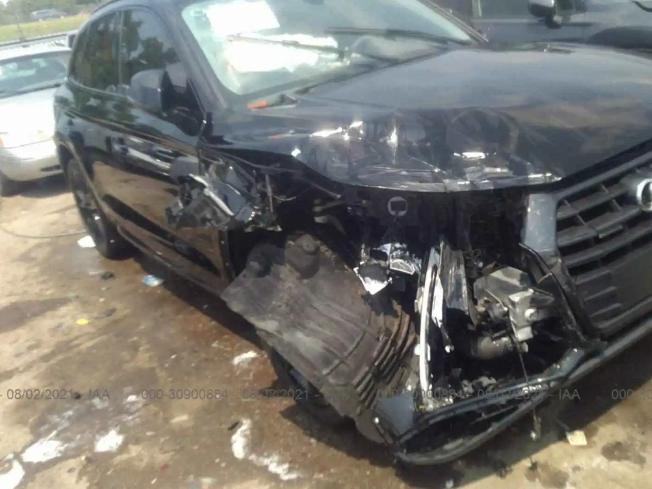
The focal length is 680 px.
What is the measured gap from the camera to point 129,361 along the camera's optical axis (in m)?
4.13

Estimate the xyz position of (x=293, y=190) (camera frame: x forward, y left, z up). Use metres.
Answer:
(2.72, 0.13, 0.22)

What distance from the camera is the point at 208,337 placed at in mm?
4170

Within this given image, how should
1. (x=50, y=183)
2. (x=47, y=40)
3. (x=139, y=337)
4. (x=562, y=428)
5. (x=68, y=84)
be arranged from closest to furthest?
(x=562, y=428), (x=139, y=337), (x=68, y=84), (x=50, y=183), (x=47, y=40)

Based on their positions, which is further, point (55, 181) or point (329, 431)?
point (55, 181)

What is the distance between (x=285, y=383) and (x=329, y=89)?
4.42 feet

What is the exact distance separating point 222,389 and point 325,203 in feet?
4.68

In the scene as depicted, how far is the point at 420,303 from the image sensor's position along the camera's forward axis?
2341 millimetres

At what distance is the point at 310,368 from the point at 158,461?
3.52 ft

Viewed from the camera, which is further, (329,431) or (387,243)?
(329,431)

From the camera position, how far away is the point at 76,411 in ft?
12.3

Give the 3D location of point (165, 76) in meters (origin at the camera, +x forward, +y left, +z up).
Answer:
(3.25, 0.75, 0.79)

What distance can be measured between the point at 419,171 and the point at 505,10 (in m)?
4.10

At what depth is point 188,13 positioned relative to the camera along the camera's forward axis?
11.3 feet

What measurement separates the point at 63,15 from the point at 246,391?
2988 centimetres

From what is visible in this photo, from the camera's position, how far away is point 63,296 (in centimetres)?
526

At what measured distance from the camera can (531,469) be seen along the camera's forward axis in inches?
105

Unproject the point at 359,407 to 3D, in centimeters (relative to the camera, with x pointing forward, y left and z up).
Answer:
(250, -12, -59)

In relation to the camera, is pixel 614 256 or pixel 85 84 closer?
pixel 614 256

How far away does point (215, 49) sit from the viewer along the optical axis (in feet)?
10.8

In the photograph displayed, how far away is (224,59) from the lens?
10.7 ft

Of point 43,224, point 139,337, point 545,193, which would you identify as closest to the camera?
point 545,193

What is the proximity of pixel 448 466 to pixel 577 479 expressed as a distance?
1.66 ft
